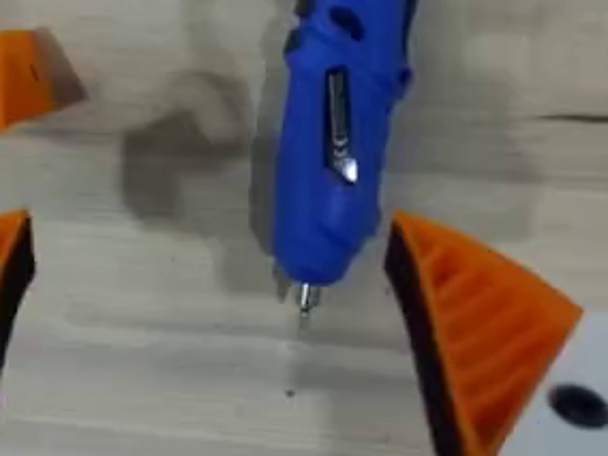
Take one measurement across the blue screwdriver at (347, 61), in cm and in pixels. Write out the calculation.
Physical size ~ 5.3 cm
Opposite edges: (286, 55), (410, 68)
Size in pixels = sqrt((410 - 286)**2 + (68 - 55)**2) = 125 px
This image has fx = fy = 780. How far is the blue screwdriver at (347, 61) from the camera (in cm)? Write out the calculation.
Depth = focal length * physical size / size in pixels = 780 * 5.3 / 125 = 33.1 cm
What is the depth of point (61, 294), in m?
0.396
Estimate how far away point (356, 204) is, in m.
0.337
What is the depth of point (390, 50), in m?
0.330
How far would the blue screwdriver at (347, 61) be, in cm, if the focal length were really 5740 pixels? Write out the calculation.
Depth = focal length * physical size / size in pixels = 5740 * 5.3 / 125 = 243.4 cm
